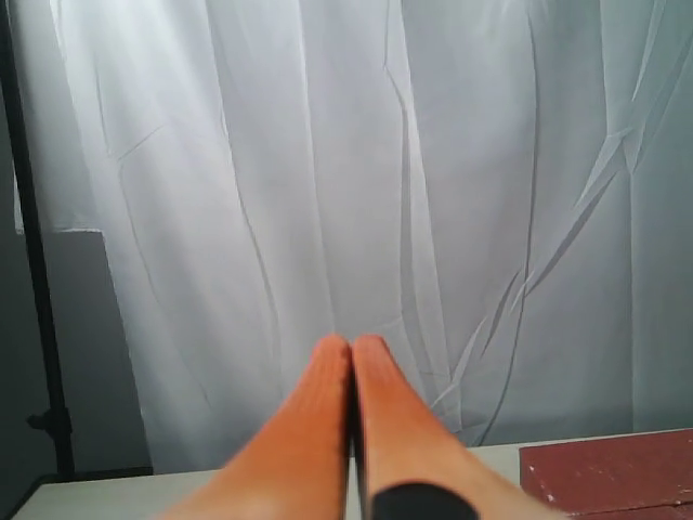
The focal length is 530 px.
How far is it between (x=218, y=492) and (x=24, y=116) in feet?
2.50

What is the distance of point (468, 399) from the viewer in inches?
29.90

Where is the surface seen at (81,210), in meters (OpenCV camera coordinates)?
(-0.348, -0.034, 0.712)

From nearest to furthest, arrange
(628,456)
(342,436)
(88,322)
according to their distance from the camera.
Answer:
(342,436)
(628,456)
(88,322)

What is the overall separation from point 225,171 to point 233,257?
115 mm

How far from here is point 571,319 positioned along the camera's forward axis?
0.74 meters

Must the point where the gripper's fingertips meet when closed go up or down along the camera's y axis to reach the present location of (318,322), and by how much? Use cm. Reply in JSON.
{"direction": "down", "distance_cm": 8.7}

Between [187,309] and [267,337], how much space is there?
11.6 cm

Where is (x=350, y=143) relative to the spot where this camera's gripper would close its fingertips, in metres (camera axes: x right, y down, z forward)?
(0.006, -0.152, 0.570)

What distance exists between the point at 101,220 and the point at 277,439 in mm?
708

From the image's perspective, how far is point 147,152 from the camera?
0.69 m

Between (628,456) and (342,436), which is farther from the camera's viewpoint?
(628,456)

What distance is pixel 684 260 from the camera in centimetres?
72.4

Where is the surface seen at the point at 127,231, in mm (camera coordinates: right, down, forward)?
(-289, -6, 713)

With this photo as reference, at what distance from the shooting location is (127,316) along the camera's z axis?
0.73m

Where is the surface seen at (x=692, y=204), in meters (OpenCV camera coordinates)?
(0.458, -0.042, 0.710)

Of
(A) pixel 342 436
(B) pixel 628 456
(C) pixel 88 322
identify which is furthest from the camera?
(C) pixel 88 322

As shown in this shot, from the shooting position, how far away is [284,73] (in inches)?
26.47

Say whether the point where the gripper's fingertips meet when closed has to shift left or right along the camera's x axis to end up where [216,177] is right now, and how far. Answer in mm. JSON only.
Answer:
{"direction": "left", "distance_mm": 170}

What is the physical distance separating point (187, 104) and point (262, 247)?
0.675 feet

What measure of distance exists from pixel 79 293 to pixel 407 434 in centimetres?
75.8

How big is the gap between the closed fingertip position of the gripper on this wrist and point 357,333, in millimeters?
628

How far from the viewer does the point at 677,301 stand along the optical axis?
734mm

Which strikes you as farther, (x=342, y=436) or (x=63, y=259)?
(x=63, y=259)

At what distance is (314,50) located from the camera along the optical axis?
66.7cm

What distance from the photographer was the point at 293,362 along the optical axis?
74.5cm

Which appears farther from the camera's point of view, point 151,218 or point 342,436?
point 151,218
